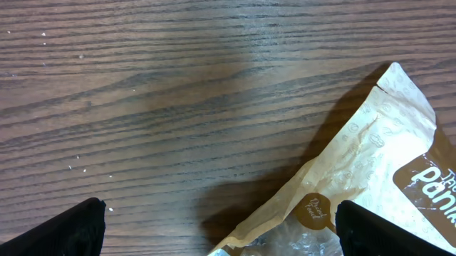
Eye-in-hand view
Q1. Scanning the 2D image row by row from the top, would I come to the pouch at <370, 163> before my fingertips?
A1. yes

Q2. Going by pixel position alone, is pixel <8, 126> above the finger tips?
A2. yes

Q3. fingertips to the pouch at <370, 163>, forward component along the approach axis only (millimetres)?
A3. about 42 mm

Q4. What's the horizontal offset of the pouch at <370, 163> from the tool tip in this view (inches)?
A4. 3.3 in right

